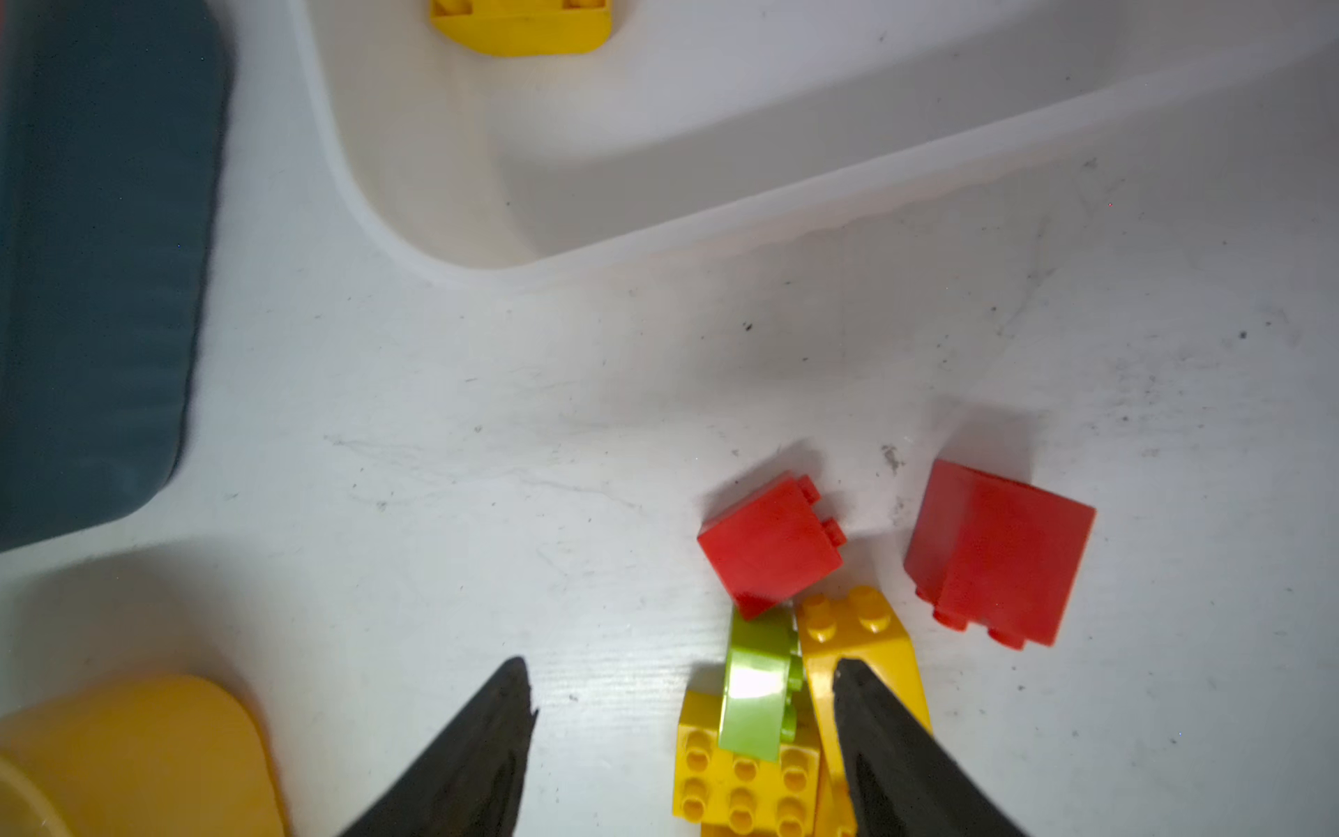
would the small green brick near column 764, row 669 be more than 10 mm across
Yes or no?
yes
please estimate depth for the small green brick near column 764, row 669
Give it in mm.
The depth is 143 mm.
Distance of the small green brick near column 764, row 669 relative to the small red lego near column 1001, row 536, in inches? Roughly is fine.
Around 3 in, point to point.
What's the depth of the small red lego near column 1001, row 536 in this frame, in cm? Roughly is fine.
13 cm, roughly.
